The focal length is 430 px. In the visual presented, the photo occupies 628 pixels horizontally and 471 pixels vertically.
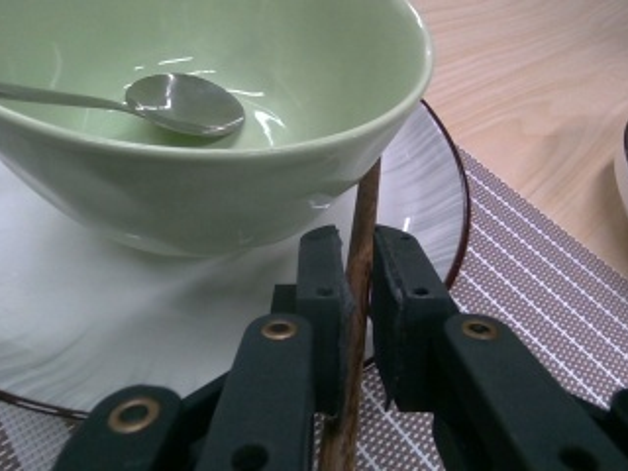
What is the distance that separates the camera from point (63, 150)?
0.221ft

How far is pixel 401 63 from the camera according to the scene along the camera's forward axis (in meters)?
0.111

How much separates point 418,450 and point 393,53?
0.115 meters

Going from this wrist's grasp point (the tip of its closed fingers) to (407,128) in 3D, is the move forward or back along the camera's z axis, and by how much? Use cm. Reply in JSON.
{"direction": "forward", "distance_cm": 6.2}

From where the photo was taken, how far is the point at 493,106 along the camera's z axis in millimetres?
249

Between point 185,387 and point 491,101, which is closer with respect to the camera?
point 185,387

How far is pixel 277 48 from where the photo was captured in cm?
16.4

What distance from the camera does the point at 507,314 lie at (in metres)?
0.159

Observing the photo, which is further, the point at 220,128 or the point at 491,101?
the point at 491,101

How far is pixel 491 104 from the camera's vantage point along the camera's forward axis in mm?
250

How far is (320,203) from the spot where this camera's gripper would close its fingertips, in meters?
0.024

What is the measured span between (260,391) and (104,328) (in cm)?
8.4

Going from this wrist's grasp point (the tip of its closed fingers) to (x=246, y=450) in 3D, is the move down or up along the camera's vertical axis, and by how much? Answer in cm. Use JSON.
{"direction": "down", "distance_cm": 1.6}

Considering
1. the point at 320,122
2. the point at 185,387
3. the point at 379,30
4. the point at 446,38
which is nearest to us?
the point at 185,387

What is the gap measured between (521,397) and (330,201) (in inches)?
2.41

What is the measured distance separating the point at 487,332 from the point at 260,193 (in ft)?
0.163

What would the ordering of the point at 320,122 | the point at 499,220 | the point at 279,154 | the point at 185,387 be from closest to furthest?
the point at 279,154 < the point at 185,387 < the point at 320,122 < the point at 499,220

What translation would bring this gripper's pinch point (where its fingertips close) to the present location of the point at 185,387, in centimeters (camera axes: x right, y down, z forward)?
(-4.4, 3.4, 0.1)

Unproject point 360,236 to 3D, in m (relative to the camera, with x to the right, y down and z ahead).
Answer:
(0.011, 0.000, 0.102)

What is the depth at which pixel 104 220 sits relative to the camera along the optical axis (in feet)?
0.304

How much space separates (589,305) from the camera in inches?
6.71

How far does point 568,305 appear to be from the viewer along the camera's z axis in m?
0.168

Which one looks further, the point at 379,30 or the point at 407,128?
the point at 407,128

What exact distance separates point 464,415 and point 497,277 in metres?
0.120

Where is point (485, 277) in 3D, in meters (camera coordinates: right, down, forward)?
(0.068, 0.017, 0.168)

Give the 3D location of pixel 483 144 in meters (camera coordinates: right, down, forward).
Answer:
(0.090, -0.048, 0.224)

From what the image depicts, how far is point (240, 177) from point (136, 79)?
100 millimetres
